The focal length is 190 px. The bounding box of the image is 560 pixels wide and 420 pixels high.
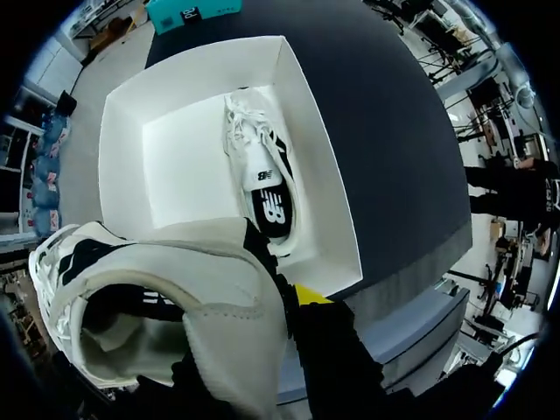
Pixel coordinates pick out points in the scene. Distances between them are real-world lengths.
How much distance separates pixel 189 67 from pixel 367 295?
1.864ft

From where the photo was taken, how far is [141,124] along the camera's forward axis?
28.2 centimetres

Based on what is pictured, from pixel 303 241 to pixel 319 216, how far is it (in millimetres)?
62

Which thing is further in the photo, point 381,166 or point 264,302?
point 381,166

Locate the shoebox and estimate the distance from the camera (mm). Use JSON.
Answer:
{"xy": [324, 253], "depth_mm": 328}

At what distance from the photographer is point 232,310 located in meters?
0.06

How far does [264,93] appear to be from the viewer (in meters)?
0.32

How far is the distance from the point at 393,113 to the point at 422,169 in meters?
0.17

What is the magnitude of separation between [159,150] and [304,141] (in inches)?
10.98

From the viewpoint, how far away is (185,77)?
0.723 ft

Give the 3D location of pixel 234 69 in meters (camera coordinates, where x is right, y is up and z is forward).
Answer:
(-0.077, 0.258, 0.247)

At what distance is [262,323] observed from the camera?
0.235 ft

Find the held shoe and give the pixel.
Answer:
(157,324)

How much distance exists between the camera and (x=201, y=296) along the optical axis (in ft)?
0.20

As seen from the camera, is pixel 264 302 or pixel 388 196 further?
pixel 388 196

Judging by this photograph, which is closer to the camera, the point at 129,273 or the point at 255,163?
the point at 129,273

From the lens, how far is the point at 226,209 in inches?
12.49

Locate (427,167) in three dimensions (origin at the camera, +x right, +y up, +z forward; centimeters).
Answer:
(41.9, 13.2, 38.1)

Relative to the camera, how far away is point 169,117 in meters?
0.30
